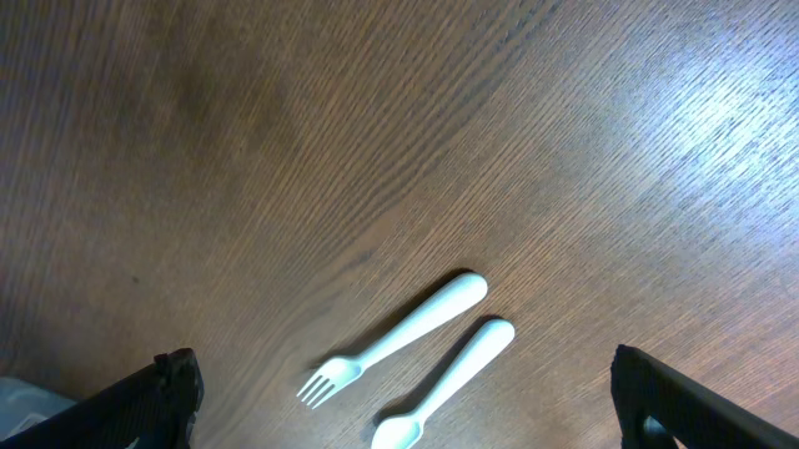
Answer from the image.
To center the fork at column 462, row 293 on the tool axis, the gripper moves 4.0 cm right and 7.0 cm down.
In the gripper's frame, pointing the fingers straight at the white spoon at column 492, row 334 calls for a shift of 6.1 cm right and 10.3 cm down.
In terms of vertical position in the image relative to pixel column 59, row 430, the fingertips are further up.
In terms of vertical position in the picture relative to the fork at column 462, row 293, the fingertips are further down.
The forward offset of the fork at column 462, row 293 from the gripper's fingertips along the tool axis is 13.5 cm.
